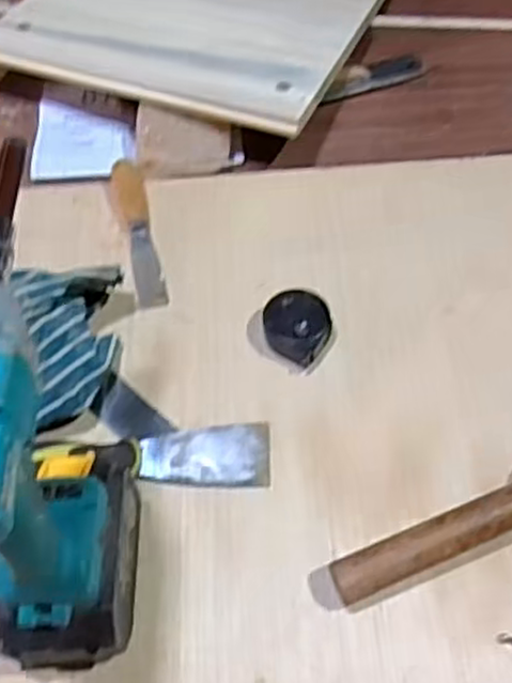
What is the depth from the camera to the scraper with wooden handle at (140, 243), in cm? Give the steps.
Edges: (122, 160), (151, 308)
Physical size across the line of sight ≈ 13.8 cm
Size in the image = √((151 - 122)² + (308 - 160)²) = 151 px
Focal length ≈ 770 px
Distance from the camera = focal length · physical size / size in the image = 770 · 13.8 / 151 = 70.4 cm
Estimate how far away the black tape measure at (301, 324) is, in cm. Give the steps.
Edges: (300, 288), (300, 369)
Physical size across the line of sight ≈ 6.7 cm
Size in the image = 369 - 288 = 81 px
Distance from the camera = focal length · physical size / size in the image = 770 · 6.7 / 81 = 63.7 cm
